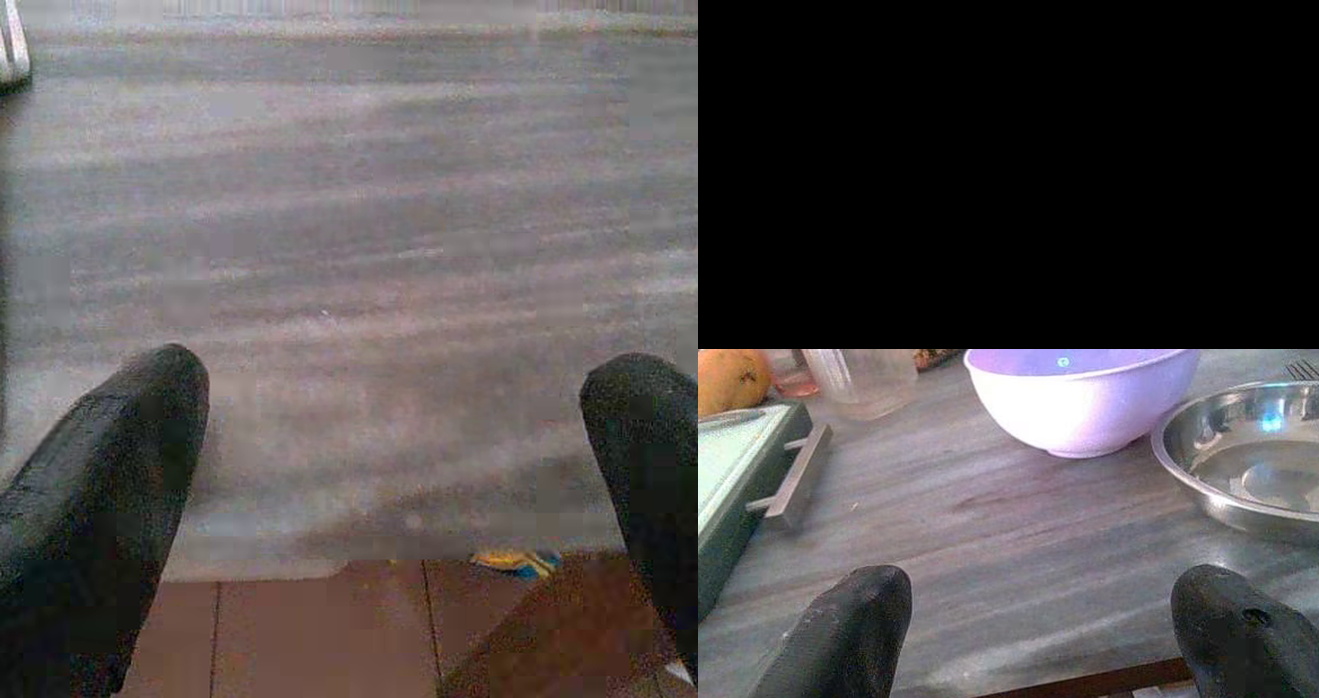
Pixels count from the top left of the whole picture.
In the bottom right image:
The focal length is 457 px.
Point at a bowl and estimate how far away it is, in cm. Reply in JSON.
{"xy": [1090, 375], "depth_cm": 20.6}
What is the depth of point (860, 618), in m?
0.075
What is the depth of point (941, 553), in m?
0.222
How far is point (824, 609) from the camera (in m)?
0.074
